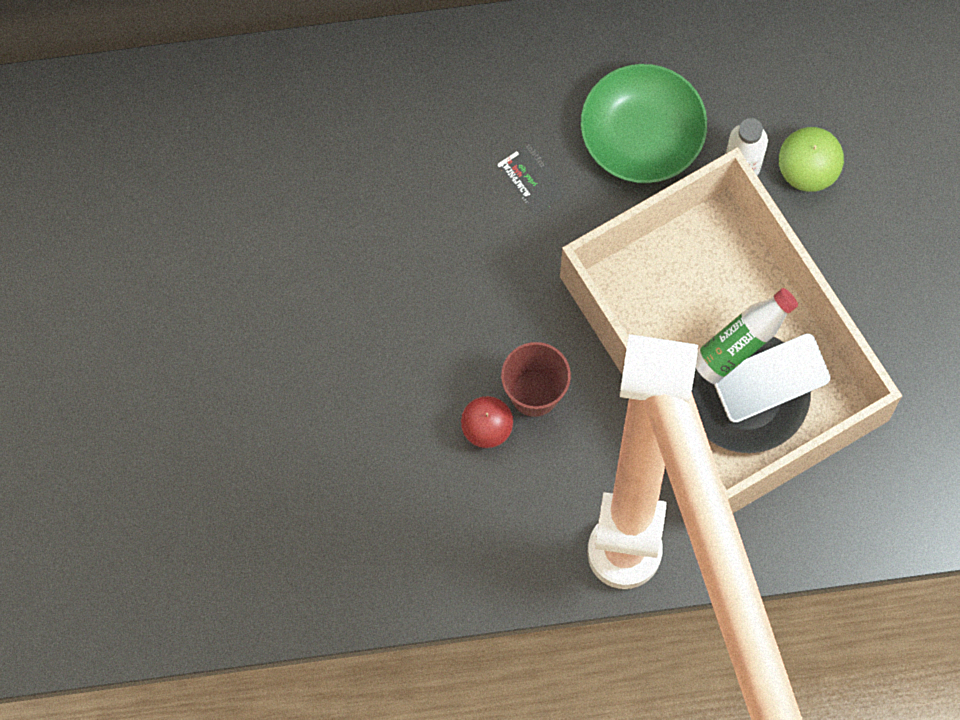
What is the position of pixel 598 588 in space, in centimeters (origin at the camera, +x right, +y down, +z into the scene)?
(14.9, 28.7, 377.4)

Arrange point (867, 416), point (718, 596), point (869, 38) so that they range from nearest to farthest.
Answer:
point (718, 596), point (867, 416), point (869, 38)

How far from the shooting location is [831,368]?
385.0 cm

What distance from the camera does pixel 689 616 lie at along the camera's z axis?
15.126 feet

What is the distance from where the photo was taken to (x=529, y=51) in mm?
3973

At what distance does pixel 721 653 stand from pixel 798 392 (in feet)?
2.90

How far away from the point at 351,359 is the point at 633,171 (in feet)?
1.45

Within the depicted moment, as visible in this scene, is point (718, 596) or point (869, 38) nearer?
point (718, 596)

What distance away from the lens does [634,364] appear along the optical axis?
10.826 feet

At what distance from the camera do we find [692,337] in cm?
386.1

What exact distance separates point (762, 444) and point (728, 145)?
0.39 m

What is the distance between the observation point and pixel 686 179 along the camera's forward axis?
12.456ft

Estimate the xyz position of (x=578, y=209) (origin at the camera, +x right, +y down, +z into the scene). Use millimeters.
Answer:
(128, -196, 3912)

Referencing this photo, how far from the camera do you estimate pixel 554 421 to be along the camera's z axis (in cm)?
383.3

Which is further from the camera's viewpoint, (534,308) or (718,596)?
(534,308)

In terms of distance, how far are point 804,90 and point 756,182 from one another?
223 millimetres

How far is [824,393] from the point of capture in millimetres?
3841
